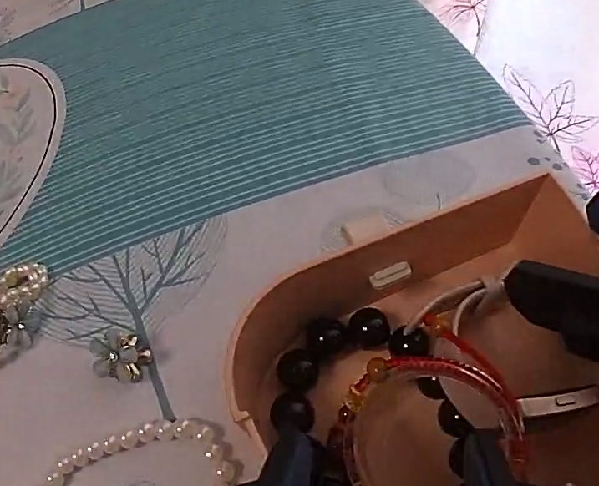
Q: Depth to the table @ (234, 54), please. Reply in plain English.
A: I'd estimate 11.4 in.
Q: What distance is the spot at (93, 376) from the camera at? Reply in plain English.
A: It's 7.5 in away.
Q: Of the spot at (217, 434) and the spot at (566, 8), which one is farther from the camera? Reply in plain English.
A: The spot at (566, 8) lies farther out.
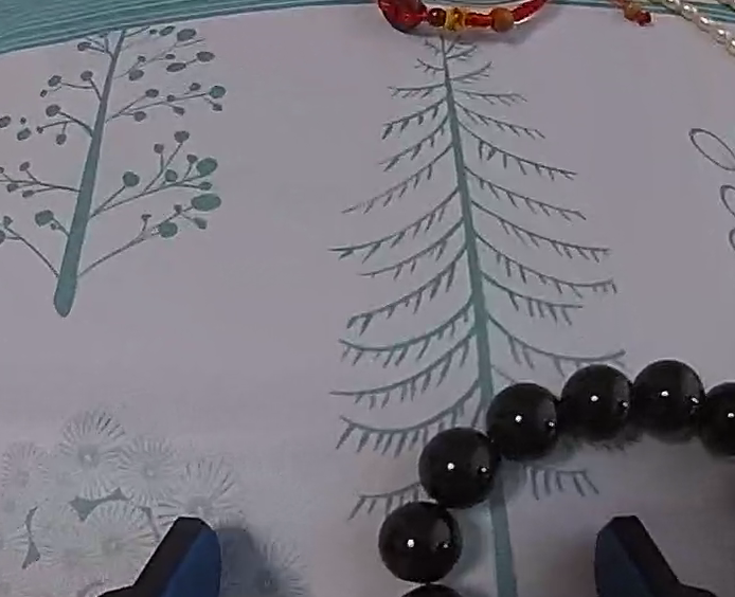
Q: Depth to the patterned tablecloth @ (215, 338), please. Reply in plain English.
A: I'd estimate 5.6 in.
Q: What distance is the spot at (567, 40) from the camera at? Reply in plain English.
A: It's 7.2 in away.
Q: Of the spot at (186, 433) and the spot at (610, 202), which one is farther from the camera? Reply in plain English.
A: The spot at (610, 202) lies farther out.
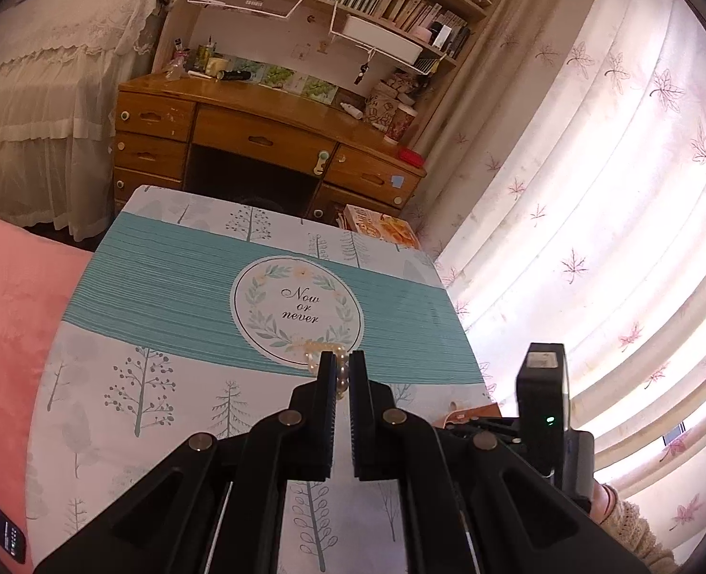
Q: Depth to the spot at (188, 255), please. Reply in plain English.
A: I'd estimate 15.5 in.
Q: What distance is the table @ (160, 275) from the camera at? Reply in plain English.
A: It's 13.7 in away.
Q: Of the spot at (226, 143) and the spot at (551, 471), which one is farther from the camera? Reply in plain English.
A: The spot at (226, 143) lies farther out.
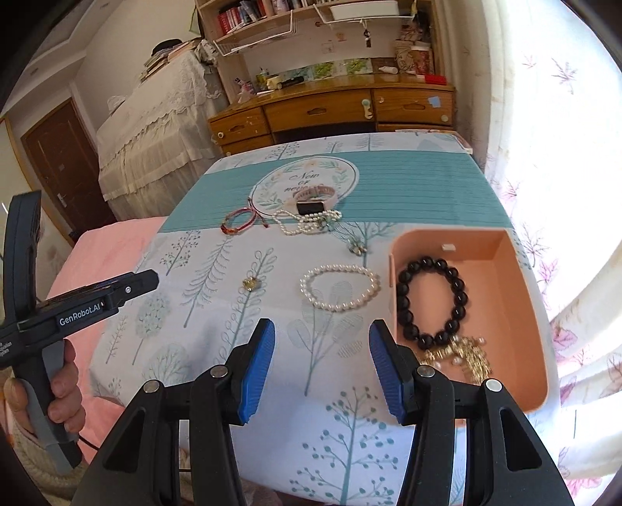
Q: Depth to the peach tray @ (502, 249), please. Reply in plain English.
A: I'd estimate 7.9 in.
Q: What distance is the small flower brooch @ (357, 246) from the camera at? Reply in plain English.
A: It's 11.2 in away.
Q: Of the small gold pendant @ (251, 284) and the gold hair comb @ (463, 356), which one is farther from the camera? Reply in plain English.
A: The small gold pendant lies farther out.
